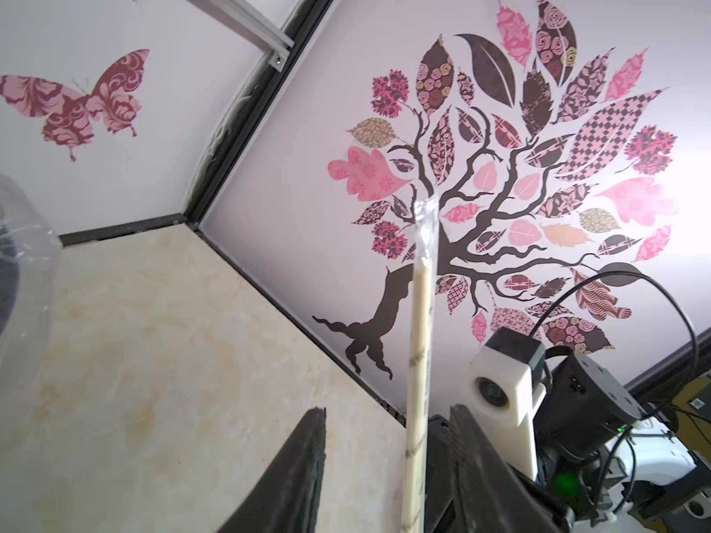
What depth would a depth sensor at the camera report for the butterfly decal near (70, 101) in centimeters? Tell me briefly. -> Its depth is about 42.5 cm.
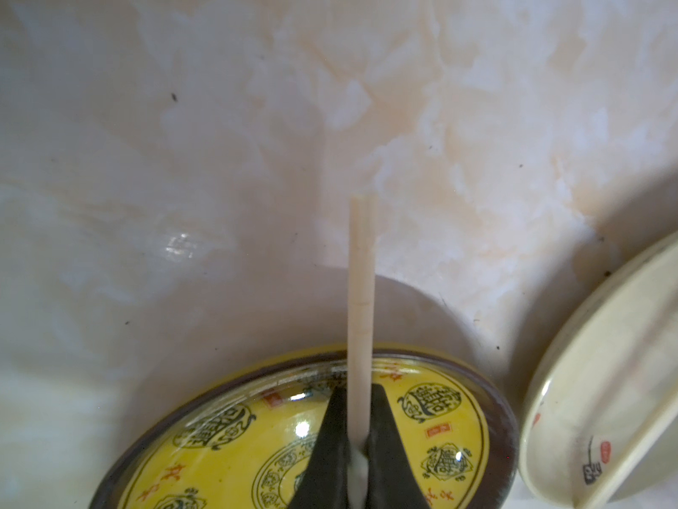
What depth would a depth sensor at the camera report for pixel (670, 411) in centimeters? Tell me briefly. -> Its depth is about 11.1 cm.
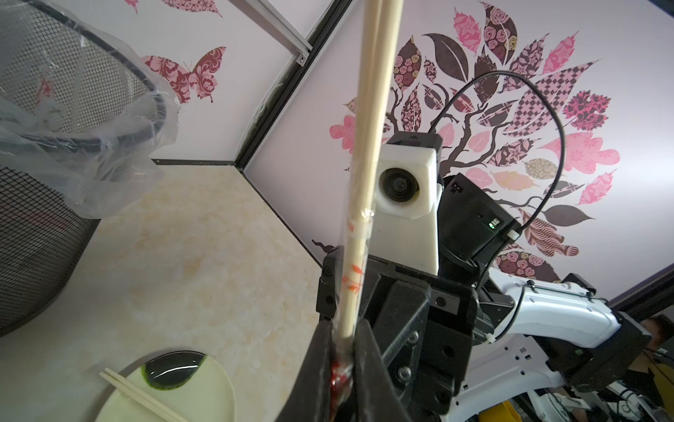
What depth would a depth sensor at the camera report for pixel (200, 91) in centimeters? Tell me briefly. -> Its depth is about 60.2 cm.
